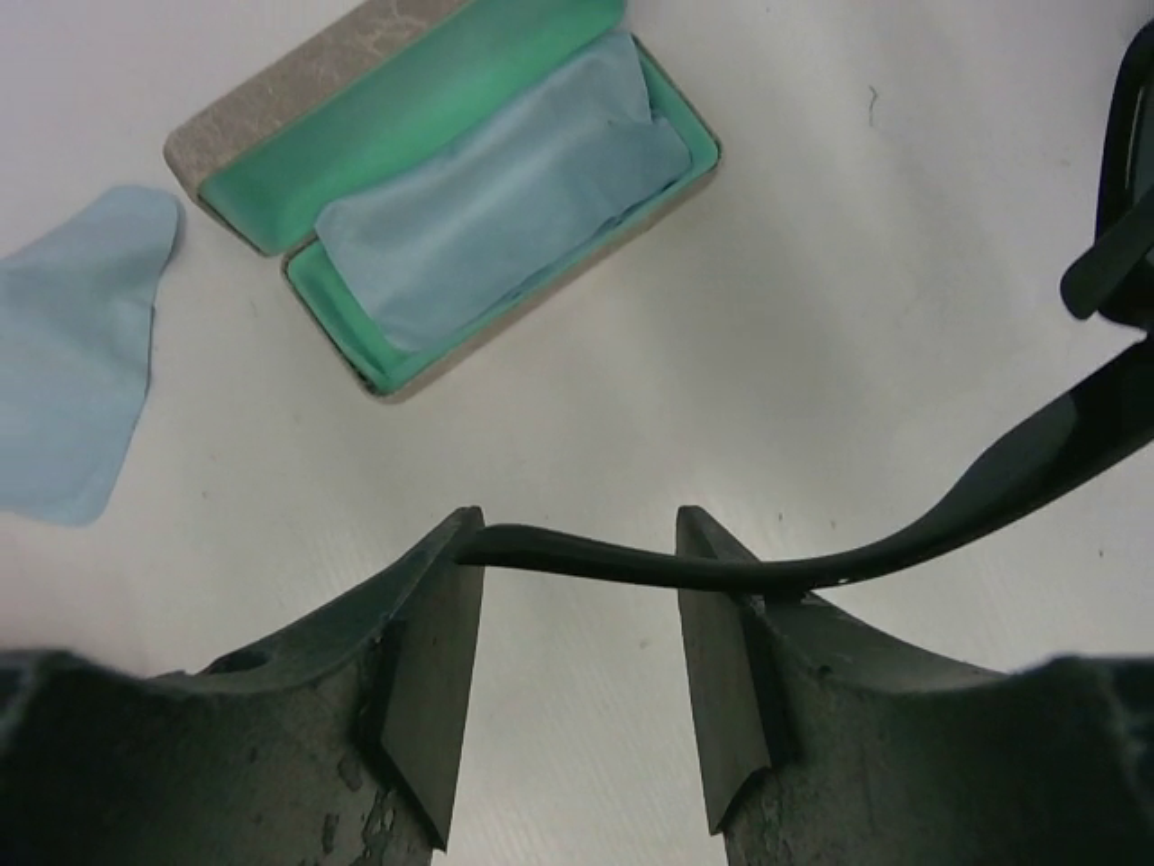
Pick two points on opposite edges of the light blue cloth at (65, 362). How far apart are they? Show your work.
Actual size: about 11.9 cm
Edges: (36, 519), (97, 201)
Size in pixels = sqrt((97 - 36)^2 + (519 - 201)^2) = 324 px
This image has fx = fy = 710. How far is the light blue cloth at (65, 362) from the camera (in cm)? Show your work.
Distance from the camera = focal length * actual size / size in pixels = 710 * 11.9 / 324 = 26.1 cm
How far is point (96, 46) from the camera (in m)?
0.27
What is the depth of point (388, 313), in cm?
26.2
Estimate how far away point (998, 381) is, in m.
0.28
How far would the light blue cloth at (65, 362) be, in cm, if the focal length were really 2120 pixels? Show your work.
Distance from the camera = focal length * actual size / size in pixels = 2120 * 11.9 / 324 = 77.9 cm
